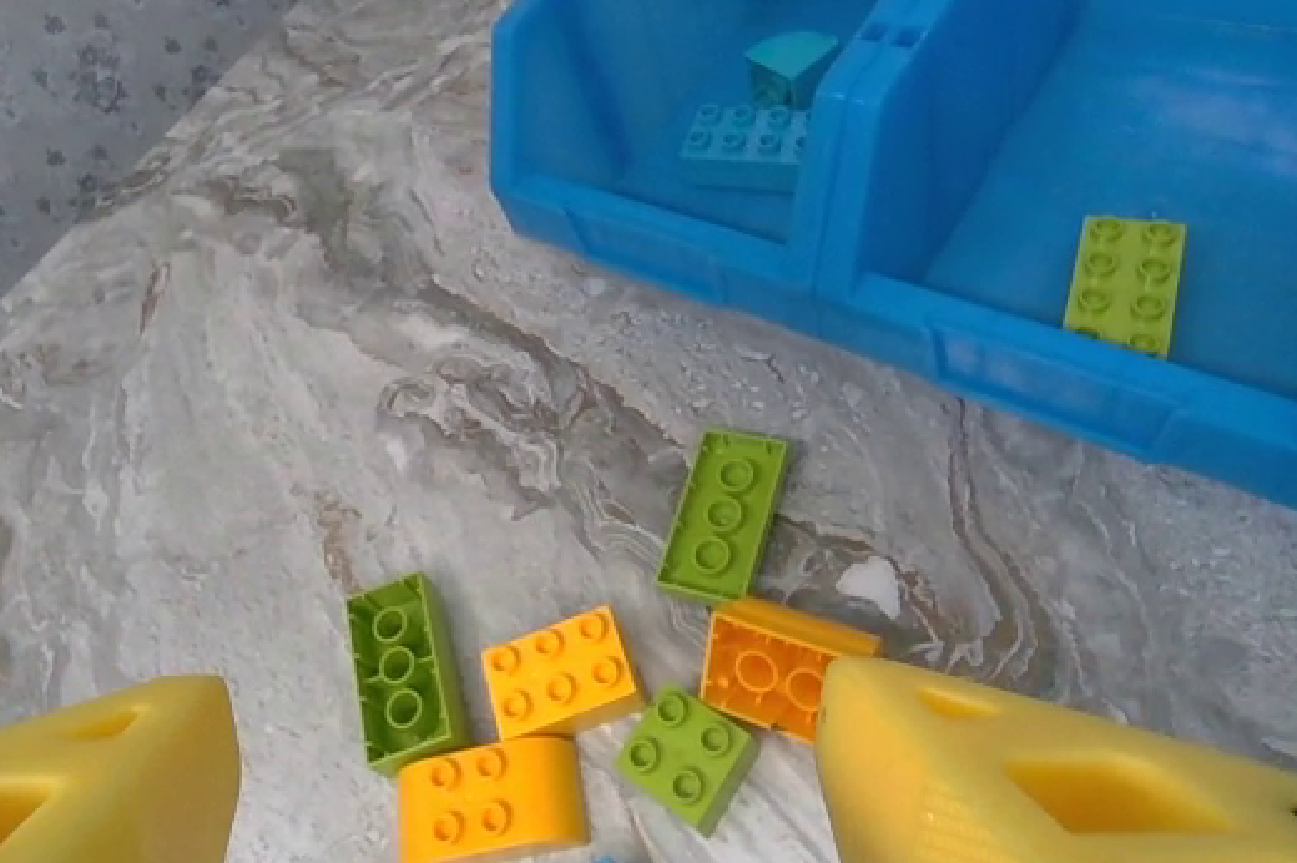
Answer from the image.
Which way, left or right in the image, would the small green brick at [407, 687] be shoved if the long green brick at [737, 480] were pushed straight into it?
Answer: left
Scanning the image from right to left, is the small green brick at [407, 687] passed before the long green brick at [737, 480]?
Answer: no
